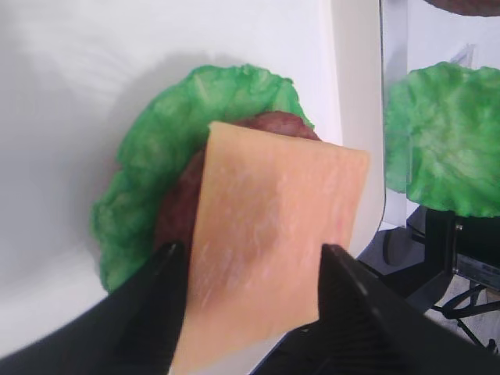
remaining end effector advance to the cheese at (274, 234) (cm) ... 1.7
